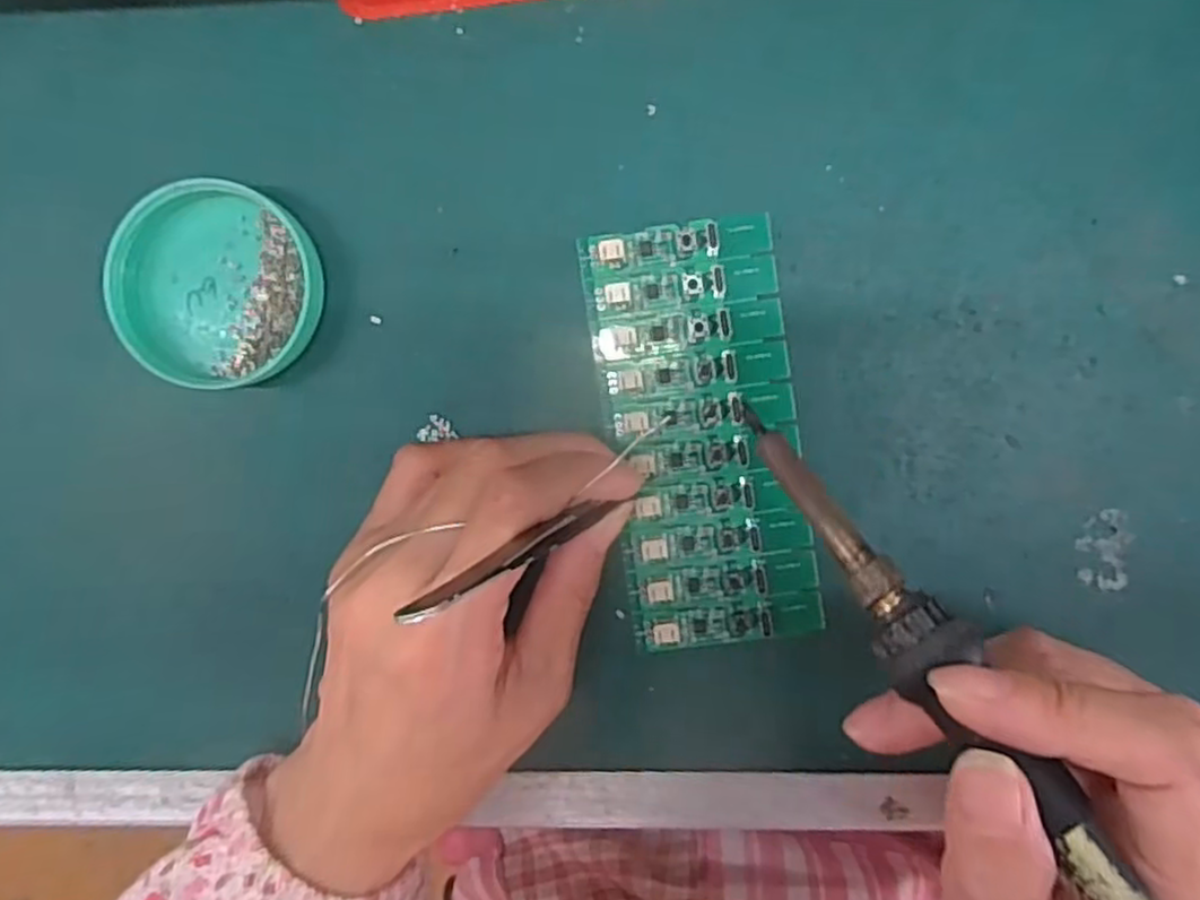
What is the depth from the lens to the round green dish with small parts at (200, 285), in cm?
26.7
